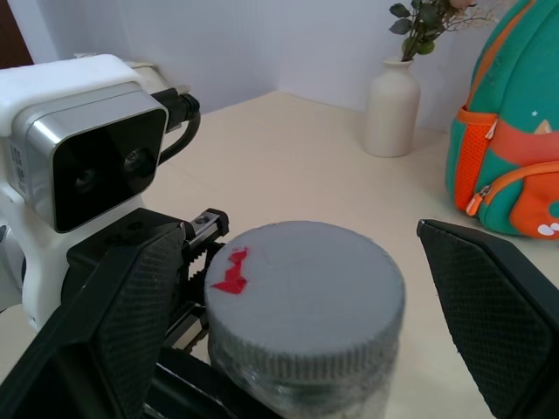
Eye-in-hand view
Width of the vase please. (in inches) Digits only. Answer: 2.9
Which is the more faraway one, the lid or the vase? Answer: vase
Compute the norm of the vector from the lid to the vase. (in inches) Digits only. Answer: 18.8
